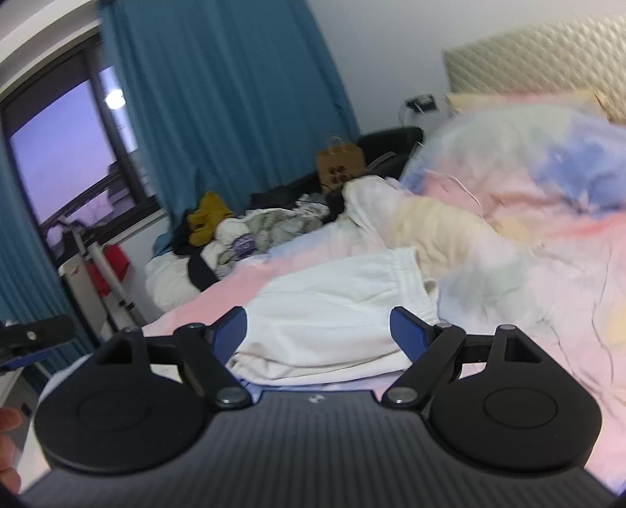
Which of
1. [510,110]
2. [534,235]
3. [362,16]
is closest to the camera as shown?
[534,235]

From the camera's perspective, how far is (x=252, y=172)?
5.785 ft

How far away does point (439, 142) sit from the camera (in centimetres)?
71.8

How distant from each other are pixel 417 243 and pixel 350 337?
0.28 meters

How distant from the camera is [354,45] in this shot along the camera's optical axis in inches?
59.89

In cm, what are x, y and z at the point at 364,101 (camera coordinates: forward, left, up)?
(178.3, -30.1, 97.4)

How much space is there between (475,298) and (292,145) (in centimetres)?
165.8

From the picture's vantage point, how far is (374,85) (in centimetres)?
160.9

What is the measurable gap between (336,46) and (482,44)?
115.2 cm

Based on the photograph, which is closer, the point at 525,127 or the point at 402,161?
the point at 525,127

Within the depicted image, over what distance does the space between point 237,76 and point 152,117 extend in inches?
22.94

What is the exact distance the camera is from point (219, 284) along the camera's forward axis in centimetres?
77.0

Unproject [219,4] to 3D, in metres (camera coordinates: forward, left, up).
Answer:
(1.362, 0.668, 1.618)

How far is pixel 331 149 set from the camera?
1671mm

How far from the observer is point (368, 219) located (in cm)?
78.9

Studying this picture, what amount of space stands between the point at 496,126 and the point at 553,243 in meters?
0.30

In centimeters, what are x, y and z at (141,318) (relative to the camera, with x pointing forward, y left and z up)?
(139.1, 101.0, -41.4)

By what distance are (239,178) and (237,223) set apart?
0.54 meters

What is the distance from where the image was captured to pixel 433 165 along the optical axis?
0.72 metres

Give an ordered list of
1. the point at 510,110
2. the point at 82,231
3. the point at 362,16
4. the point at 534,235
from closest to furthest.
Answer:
the point at 534,235 < the point at 510,110 < the point at 82,231 < the point at 362,16

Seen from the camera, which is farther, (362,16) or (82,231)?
(362,16)

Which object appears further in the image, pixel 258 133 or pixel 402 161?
pixel 258 133

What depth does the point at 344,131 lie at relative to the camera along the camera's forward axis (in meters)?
1.99
